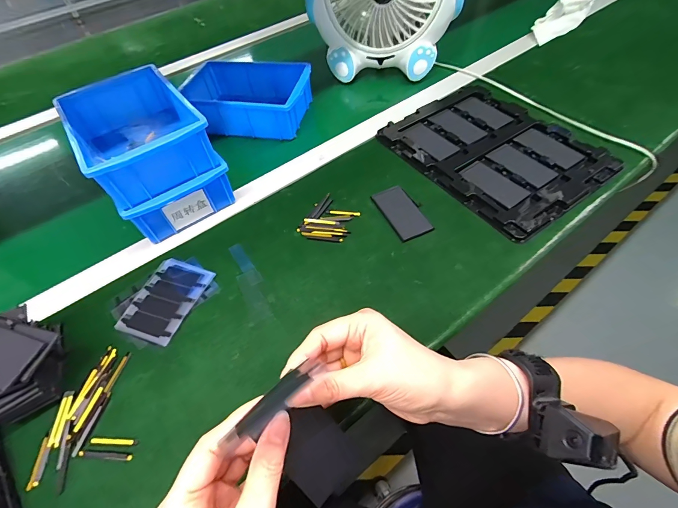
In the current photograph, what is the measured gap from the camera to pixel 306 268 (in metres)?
0.41

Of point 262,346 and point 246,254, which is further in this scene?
point 246,254

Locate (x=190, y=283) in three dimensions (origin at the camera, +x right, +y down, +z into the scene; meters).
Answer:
(-0.174, 0.034, 0.397)

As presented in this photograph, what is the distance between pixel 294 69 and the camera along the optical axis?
596mm

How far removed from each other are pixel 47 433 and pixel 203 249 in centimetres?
23.1

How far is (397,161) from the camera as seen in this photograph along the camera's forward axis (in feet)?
1.68

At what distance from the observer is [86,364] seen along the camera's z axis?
1.147 feet

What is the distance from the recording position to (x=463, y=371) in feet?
0.78

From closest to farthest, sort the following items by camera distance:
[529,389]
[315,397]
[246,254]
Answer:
1. [315,397]
2. [529,389]
3. [246,254]

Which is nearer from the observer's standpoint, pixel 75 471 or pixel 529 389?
pixel 529 389

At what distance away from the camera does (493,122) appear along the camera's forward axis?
2.001ft

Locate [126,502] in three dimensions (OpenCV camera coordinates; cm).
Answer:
(-17.2, 20.2, 27.3)

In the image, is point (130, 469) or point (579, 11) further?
point (579, 11)

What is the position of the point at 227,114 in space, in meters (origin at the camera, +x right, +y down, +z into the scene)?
(-0.180, -0.226, 0.546)

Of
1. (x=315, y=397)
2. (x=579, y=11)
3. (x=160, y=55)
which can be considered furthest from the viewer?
(x=579, y=11)

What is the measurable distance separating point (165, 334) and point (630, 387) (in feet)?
1.44

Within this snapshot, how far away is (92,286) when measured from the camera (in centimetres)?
40.8

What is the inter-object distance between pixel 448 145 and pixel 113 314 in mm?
511

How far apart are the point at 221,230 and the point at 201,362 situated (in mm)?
184

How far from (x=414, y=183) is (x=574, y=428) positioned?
0.34 meters

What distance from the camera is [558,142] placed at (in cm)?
54.2

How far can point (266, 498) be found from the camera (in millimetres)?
189

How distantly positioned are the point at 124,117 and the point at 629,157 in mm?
761
